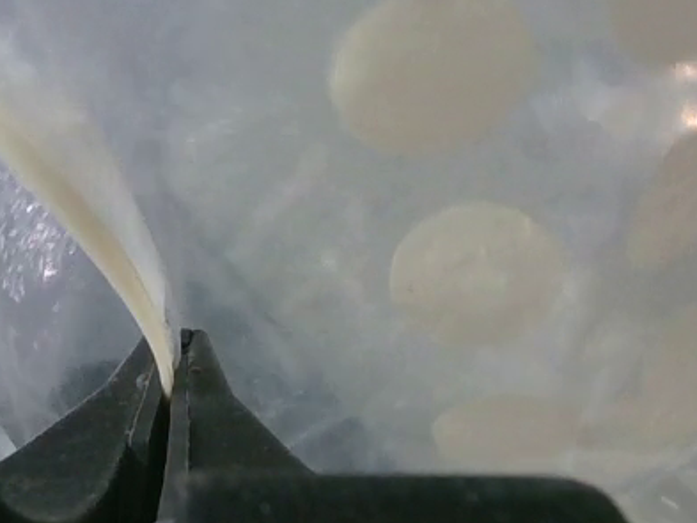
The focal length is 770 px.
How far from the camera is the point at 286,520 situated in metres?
0.032

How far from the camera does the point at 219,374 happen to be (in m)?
0.113

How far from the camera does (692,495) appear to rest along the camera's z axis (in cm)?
28.7

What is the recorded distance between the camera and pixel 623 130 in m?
0.245

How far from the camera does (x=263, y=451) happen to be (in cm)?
8.6

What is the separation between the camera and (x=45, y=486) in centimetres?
6.9

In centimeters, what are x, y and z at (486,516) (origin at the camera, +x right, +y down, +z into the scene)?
(0.6, 1.1, 3.4)

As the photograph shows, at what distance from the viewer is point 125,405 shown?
0.096 m

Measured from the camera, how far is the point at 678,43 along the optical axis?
0.784 ft

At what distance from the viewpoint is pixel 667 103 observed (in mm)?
244
